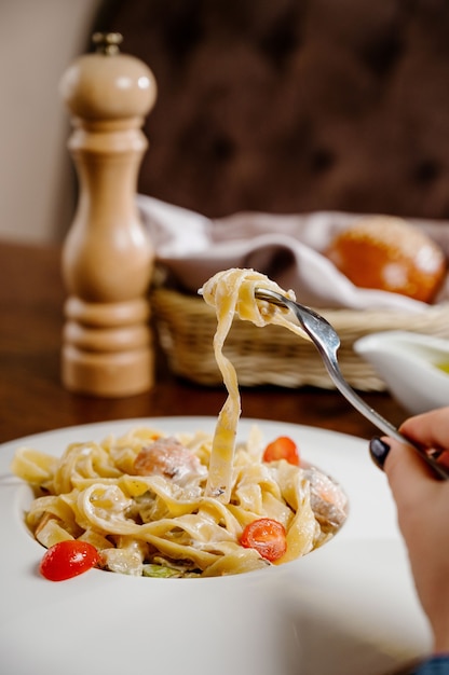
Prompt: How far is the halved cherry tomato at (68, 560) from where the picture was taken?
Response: ~61.2 centimeters.

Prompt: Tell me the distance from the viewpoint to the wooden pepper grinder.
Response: ~92.7 centimeters.

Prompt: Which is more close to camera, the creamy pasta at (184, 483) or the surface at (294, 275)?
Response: The creamy pasta at (184, 483).

